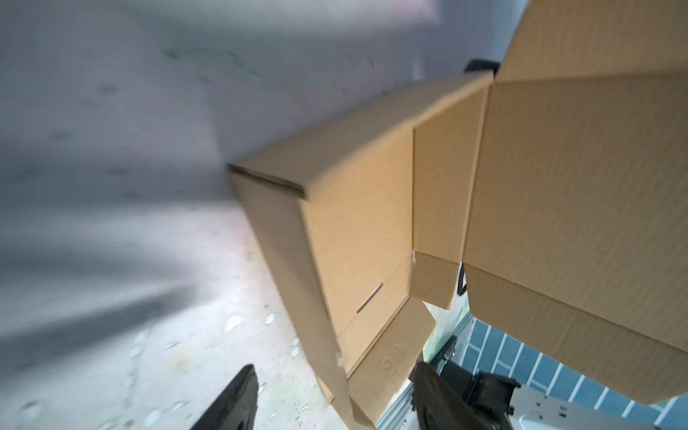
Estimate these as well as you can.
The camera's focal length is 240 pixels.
Tool frame: the box seen at (521, 173)'s up/down offset from the tool axis, in centimeters? Answer: 5.3 centimetres up in the wrist view.
gripper to the box seen at (521, 173): go left or go right? Answer: Right, I think.
Approach-axis distance from fingertips to the box seen at (521, 173), please. Use centimeters. Answer: Estimated 8.3 centimetres.
